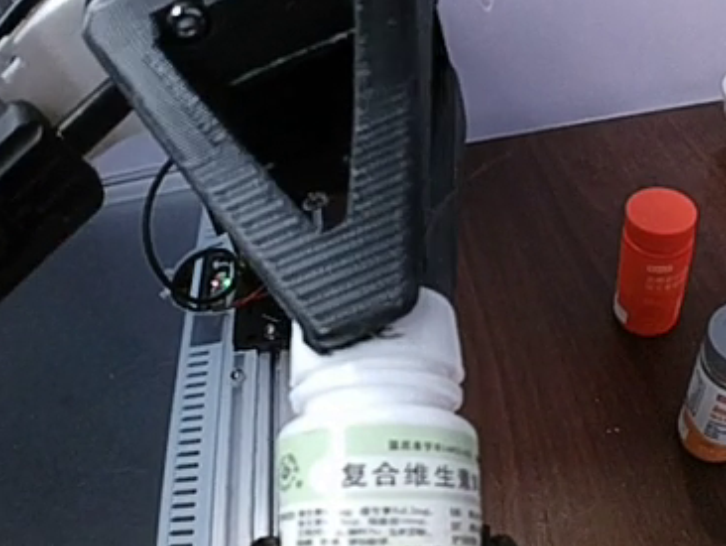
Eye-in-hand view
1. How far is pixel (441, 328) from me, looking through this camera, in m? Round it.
I'd say 0.09 m.
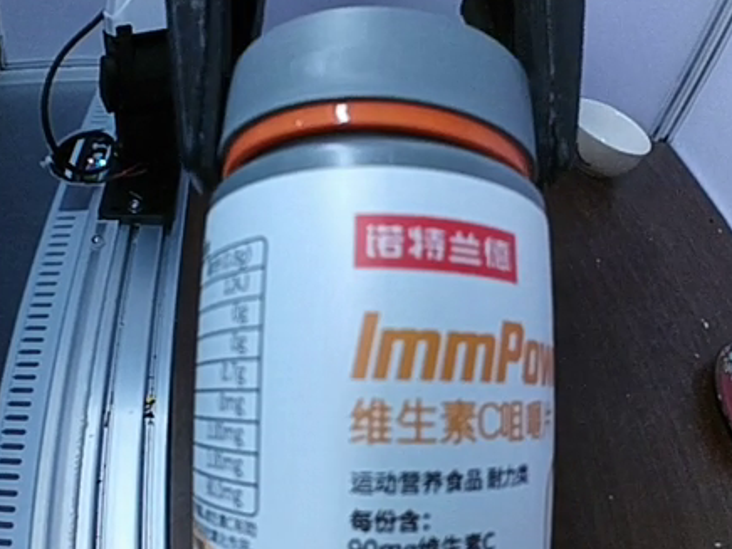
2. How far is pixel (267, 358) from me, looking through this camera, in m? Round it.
I'd say 0.06 m.
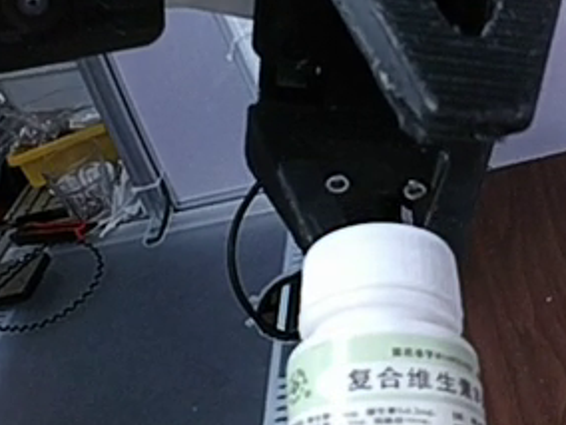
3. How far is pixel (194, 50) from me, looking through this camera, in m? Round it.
I'd say 0.70 m.
